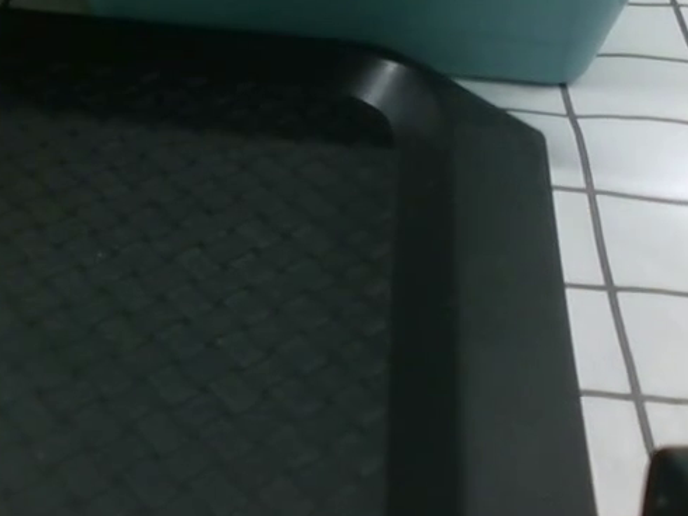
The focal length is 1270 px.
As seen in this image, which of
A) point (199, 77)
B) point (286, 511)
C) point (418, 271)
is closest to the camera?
point (286, 511)

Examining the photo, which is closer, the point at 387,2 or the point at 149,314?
the point at 149,314

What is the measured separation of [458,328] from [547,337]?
21 millimetres

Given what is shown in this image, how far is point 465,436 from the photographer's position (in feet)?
0.913

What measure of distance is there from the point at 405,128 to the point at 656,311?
9.9cm

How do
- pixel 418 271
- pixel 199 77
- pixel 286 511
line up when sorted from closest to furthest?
pixel 286 511 → pixel 418 271 → pixel 199 77

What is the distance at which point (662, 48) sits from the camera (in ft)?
1.534

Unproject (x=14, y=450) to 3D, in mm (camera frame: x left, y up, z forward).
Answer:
(77, -45, 294)

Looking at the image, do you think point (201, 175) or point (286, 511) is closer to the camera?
point (286, 511)

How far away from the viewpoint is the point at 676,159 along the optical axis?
1.356ft

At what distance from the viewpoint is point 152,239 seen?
35.8 cm

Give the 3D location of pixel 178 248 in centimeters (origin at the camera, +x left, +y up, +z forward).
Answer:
(4.7, 0.3, 35.6)

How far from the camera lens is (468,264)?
32.0cm

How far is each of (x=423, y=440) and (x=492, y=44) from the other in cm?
17.1

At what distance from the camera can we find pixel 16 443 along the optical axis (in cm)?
29.7

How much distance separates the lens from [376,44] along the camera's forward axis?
425 mm

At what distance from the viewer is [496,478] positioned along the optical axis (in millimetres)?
271

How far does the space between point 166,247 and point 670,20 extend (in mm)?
232

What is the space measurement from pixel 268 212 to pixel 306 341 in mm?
54

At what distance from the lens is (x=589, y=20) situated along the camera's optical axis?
16.16 inches

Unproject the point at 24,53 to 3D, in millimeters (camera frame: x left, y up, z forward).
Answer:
(107, 69, 420)

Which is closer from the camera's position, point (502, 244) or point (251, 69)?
point (502, 244)

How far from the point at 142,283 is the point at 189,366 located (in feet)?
0.110
